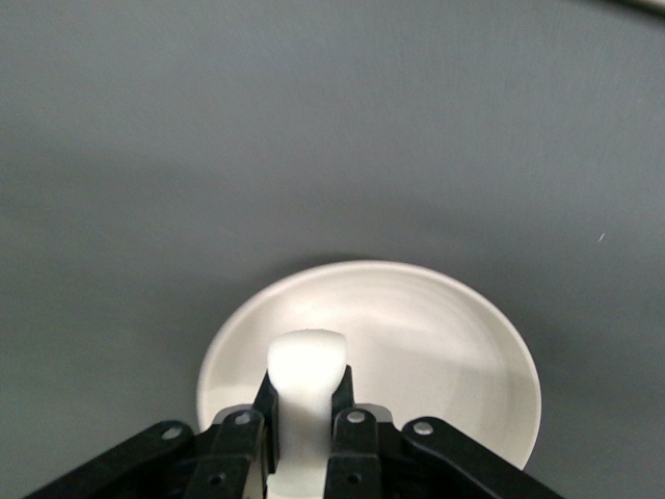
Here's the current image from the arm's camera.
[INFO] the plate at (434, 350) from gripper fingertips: 0.111 m.
